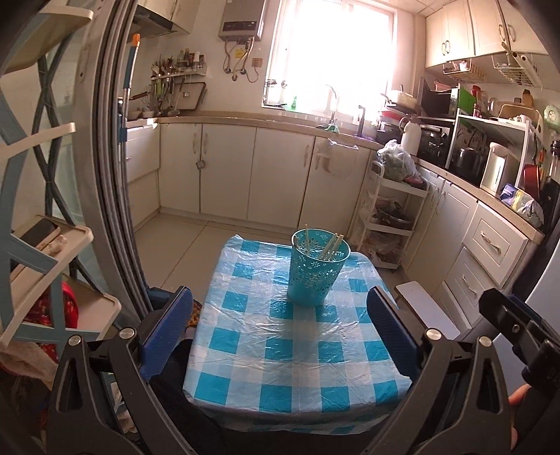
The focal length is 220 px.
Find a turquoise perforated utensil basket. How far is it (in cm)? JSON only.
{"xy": [317, 270], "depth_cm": 43.5}
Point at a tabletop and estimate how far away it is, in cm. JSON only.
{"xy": [298, 354], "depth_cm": 38.4}
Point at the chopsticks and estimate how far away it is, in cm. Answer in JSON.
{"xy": [331, 245], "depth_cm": 50.4}
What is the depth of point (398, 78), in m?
1.364
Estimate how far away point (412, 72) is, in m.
1.270
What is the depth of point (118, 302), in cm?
31.5
